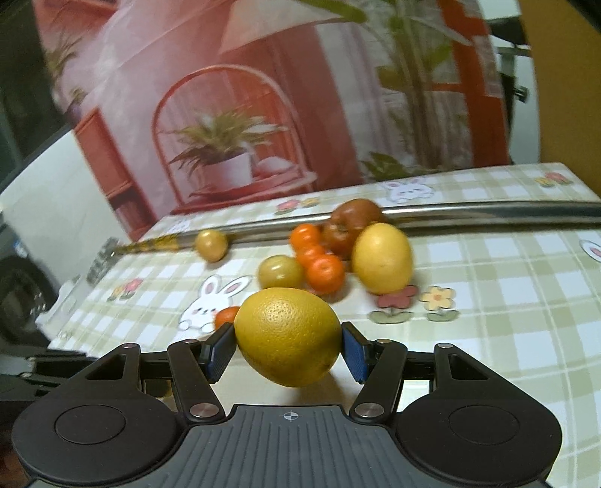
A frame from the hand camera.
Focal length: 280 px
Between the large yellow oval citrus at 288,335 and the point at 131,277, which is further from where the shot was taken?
The point at 131,277
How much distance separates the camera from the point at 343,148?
61.7 centimeters
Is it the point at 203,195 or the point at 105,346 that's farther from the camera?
The point at 203,195
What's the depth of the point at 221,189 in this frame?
75.4 centimeters
